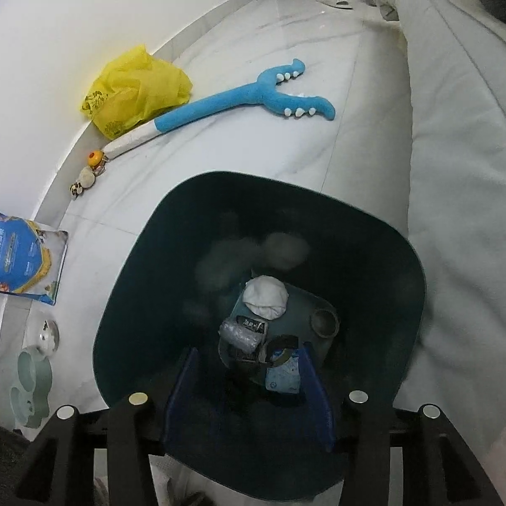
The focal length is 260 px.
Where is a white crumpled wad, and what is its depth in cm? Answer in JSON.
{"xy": [265, 296], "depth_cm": 41.9}
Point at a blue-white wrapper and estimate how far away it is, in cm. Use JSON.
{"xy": [283, 376], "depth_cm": 39.6}
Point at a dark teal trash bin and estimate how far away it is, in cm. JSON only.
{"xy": [148, 293], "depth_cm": 23.0}
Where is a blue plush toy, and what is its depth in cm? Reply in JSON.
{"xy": [249, 98], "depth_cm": 54.3}
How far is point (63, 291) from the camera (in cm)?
57.0
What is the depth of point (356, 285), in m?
0.29
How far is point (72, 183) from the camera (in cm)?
61.8
